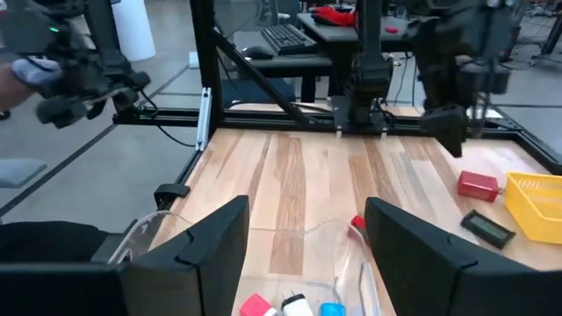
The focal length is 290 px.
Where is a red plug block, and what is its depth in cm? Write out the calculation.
Pixel: (477, 185)
Opposite edges: (475, 198), (481, 175)
Apparent span = sqrt((481 - 475)^2 + (198 - 175)^2) = 24 px
Actual span: about 4.5 cm
Distance from the camera = focal length * actual span / apparent span = 290 * 4.5 / 24 = 54.4 cm
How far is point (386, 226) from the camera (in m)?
0.088
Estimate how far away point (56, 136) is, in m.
2.436
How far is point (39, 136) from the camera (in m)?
2.438
